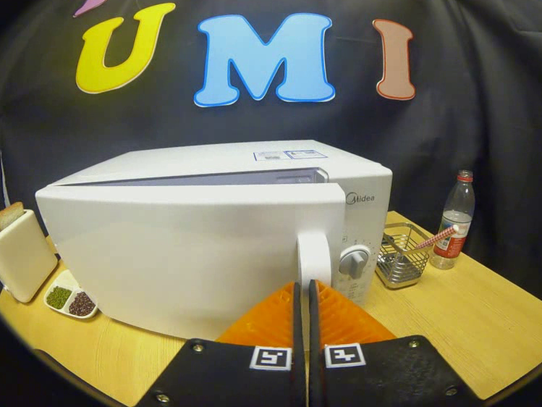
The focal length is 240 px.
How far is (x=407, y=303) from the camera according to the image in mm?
301

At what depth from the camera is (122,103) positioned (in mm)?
469

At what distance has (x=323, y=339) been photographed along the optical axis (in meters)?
0.085

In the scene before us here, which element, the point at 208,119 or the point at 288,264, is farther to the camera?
the point at 208,119

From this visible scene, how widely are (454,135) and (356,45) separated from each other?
16.43 inches

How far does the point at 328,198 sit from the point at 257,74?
0.485 m

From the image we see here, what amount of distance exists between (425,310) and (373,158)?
1.462 feet

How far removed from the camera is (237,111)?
0.515 meters

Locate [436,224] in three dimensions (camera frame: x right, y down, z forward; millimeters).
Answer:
(528, 85, 626)

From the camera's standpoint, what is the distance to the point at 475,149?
501 millimetres

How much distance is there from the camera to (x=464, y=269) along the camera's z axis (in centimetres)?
34.1

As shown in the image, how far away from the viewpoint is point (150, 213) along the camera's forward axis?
0.494 ft

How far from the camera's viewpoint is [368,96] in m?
0.511

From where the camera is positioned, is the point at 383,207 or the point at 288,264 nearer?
the point at 288,264

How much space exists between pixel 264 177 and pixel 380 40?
614mm

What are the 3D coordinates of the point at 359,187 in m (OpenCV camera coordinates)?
(0.079, -0.016, 0.202)

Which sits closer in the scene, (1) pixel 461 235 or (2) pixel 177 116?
(1) pixel 461 235
